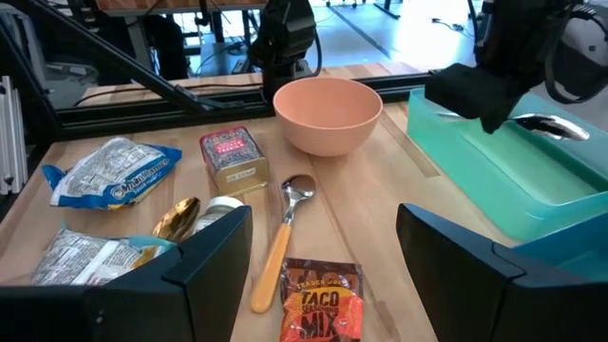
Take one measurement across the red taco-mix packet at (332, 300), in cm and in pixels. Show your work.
Physical size ~ 7.1 cm
Endpoints: (282, 300), (362, 300)
Size in pixels = 362 - 282 = 80 px
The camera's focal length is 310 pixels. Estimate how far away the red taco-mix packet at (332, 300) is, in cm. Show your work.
Depth = focal length * physical size / size in pixels = 310 * 7.1 / 80 = 27.5 cm
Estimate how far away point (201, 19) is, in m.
1.341
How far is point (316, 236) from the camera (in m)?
0.342
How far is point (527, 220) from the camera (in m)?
0.317
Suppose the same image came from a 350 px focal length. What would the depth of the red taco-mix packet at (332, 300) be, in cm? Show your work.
Depth = focal length * physical size / size in pixels = 350 * 7.1 / 80 = 31.1 cm
